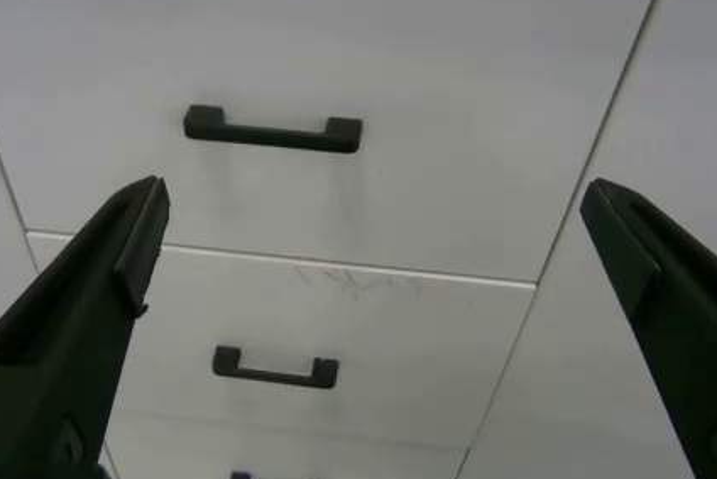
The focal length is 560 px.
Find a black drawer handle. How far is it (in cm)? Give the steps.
Pixel: (203, 119)
Edge pixels: (184, 121), (359, 137)
Apparent size = sqrt((359 - 184)^2 + (137 - 121)^2) = 176 px
Actual size ≈ 9.5 cm
Distance = focal length * actual size / apparent size = 560 * 9.5 / 176 = 30.2 cm
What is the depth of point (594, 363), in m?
0.420
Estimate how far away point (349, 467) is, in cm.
53.9
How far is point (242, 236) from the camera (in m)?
0.371
